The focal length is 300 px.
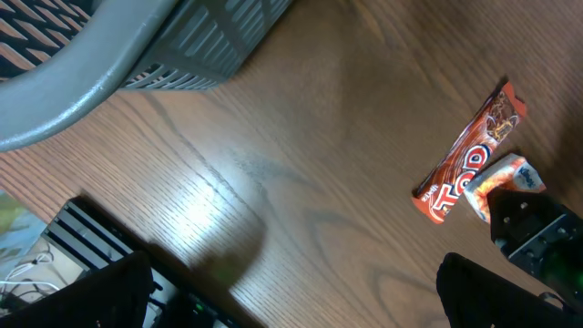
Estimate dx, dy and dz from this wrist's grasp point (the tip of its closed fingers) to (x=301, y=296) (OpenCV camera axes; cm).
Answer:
(1.0, 13.9, 29.1)

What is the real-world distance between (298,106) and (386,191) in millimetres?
152

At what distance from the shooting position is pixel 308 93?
13.96 inches

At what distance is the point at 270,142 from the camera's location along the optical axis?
0.36m

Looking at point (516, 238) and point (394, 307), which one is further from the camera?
point (394, 307)

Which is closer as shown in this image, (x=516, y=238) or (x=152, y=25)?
(x=152, y=25)

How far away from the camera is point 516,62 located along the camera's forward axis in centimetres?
35.0

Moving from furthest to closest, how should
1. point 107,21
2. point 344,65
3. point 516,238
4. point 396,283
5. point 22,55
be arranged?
point 396,283
point 344,65
point 516,238
point 22,55
point 107,21

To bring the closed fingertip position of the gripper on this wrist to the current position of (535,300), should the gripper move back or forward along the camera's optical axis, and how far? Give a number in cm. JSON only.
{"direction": "back", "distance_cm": 3.1}

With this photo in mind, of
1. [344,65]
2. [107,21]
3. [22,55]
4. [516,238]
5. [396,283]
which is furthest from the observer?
[396,283]

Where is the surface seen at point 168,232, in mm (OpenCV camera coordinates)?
(-161, 87, 376)

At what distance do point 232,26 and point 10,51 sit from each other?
148mm

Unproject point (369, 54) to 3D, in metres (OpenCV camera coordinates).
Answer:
(0.089, -0.131, 0.349)

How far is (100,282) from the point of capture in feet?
0.24

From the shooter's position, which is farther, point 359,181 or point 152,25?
point 359,181

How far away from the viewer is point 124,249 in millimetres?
359

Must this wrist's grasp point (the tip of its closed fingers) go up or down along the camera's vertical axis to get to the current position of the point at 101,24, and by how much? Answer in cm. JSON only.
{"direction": "up", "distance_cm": 8.7}

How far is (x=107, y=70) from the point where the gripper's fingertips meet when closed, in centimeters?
10.1

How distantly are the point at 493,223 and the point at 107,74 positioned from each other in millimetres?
350

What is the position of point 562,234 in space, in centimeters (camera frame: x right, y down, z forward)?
(23.2, 6.0, 25.3)

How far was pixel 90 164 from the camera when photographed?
36.6 cm

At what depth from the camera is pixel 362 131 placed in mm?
360

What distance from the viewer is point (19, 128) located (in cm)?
11.6

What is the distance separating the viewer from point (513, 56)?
0.35m

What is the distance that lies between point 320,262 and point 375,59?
0.26m

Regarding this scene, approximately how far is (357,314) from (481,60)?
0.35 metres

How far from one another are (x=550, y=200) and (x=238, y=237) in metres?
0.33
